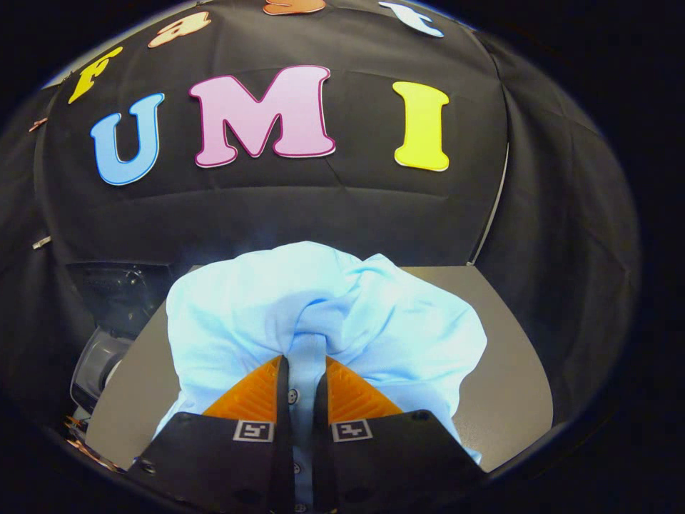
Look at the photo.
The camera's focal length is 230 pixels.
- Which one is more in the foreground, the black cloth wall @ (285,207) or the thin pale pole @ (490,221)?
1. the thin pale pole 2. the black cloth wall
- 2
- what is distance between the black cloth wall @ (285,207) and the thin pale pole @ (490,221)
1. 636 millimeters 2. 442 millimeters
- 1
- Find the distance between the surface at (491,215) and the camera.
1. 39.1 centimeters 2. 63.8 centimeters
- 2
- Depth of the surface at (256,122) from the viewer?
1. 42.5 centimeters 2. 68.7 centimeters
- 1
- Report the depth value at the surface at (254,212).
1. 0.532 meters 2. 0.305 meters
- 1
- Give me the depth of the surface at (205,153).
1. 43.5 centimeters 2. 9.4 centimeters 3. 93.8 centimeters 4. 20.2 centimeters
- 1
